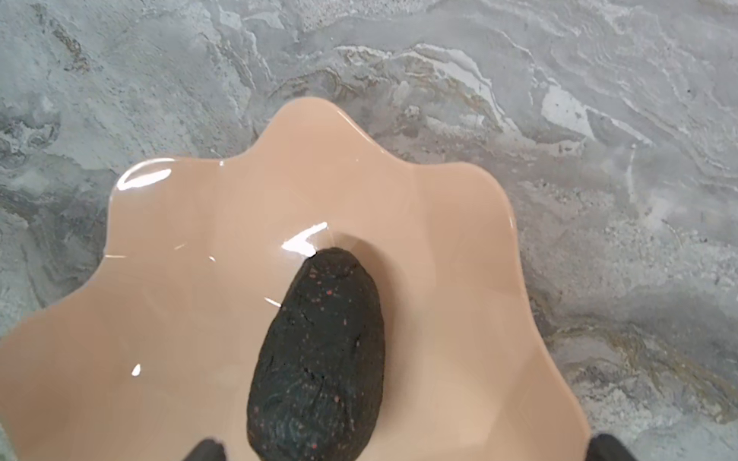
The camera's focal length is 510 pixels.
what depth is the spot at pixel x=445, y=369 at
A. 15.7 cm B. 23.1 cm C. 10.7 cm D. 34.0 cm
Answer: B. 23.1 cm
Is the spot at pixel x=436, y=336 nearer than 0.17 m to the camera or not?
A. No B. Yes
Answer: A. No
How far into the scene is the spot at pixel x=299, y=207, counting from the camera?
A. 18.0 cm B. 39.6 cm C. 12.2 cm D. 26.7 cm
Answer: D. 26.7 cm
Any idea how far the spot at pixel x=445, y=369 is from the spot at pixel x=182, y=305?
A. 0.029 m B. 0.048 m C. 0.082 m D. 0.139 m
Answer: D. 0.139 m
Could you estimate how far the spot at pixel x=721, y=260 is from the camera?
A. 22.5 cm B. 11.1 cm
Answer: A. 22.5 cm
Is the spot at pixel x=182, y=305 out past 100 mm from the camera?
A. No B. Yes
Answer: B. Yes
